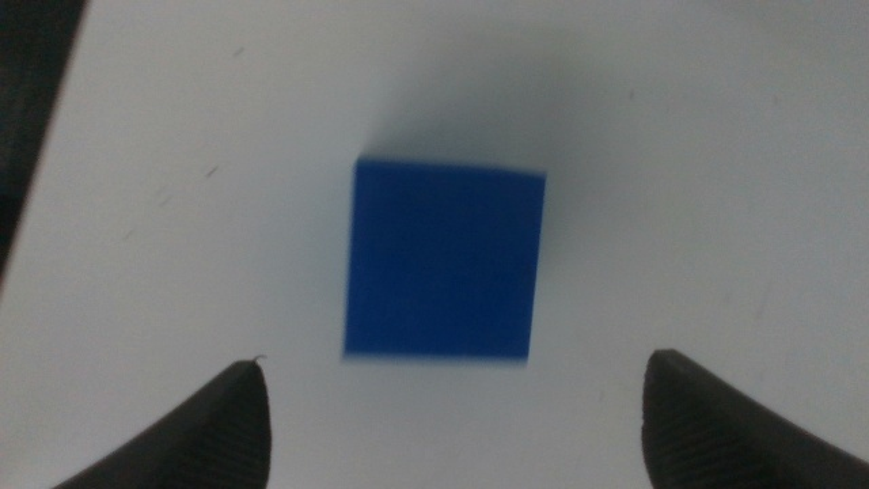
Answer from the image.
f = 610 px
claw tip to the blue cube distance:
5cm
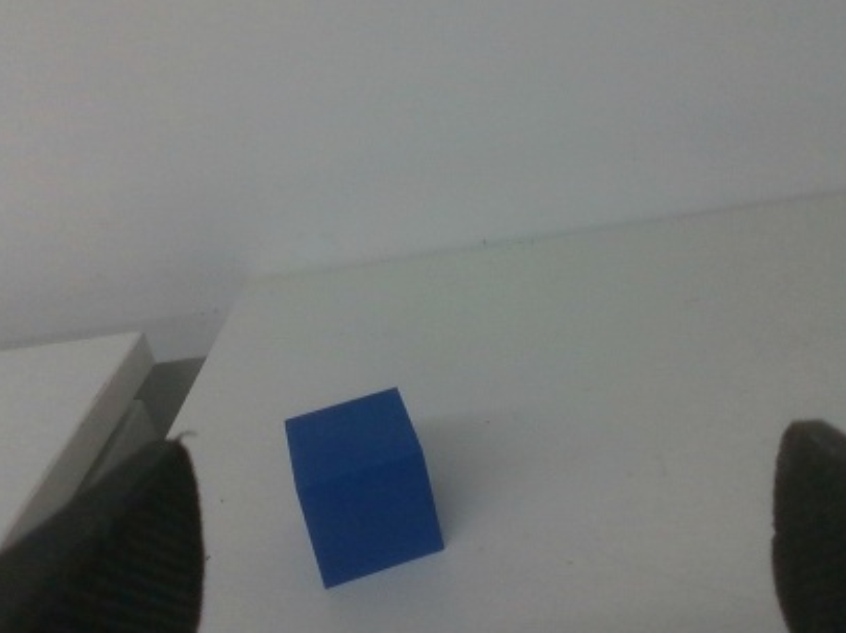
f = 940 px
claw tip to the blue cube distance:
25cm
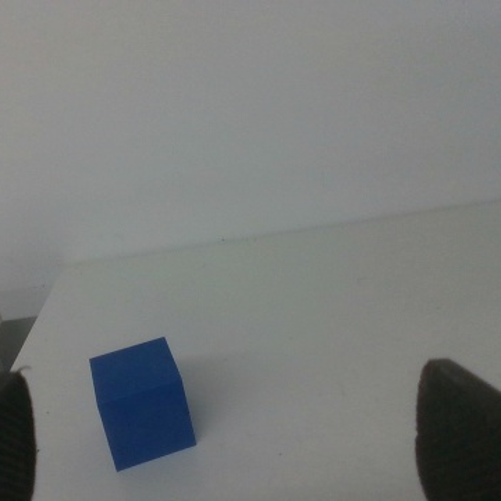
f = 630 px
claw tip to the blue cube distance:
25cm
